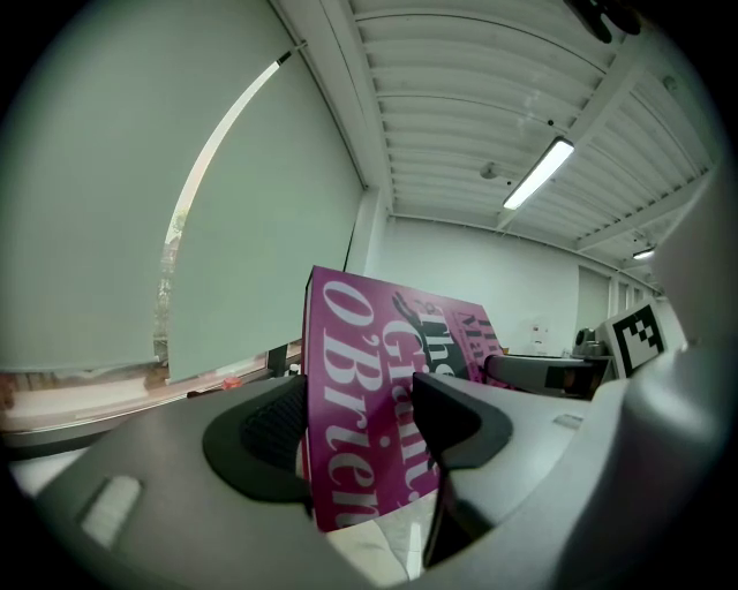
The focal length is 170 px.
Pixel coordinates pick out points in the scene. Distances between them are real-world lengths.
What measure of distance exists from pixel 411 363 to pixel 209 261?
2.618 ft

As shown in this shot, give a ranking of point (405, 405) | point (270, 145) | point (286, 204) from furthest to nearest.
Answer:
point (286, 204) → point (270, 145) → point (405, 405)

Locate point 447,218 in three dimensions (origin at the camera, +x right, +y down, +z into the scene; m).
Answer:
(1.496, -1.290, 2.751)

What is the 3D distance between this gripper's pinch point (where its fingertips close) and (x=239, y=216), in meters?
0.866

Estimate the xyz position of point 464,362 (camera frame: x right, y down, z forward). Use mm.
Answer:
(83, 59, 125)

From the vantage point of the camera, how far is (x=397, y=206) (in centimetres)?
295.3

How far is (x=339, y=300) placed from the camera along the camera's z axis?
0.108 meters

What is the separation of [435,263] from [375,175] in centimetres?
174.8

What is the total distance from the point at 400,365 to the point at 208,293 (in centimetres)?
79.5

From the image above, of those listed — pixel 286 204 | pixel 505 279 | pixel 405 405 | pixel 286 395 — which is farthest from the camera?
pixel 505 279

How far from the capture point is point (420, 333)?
121 mm

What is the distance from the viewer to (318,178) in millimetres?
1165

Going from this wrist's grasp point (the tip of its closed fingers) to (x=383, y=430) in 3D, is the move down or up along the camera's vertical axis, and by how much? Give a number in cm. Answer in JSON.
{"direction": "down", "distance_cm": 2.7}

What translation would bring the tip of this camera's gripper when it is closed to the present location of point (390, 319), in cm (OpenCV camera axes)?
(1.1, -3.4, 0.6)

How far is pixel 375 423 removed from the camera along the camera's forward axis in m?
0.085

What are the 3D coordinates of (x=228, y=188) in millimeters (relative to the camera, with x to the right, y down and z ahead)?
(-559, -430, 553)

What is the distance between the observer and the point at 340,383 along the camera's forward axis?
89mm

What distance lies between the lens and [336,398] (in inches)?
3.30

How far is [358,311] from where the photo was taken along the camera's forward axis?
110 millimetres

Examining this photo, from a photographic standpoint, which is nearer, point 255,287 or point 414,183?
point 255,287

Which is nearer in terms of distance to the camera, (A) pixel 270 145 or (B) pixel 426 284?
(A) pixel 270 145

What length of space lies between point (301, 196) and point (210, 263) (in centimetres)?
73.4

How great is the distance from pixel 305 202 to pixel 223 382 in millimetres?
1221

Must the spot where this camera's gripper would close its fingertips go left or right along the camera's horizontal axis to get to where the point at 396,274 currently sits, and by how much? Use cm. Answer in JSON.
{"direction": "right", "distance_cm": 57.0}

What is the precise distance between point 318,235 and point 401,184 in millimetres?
1832

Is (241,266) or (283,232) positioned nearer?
(241,266)

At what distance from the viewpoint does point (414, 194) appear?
2550mm
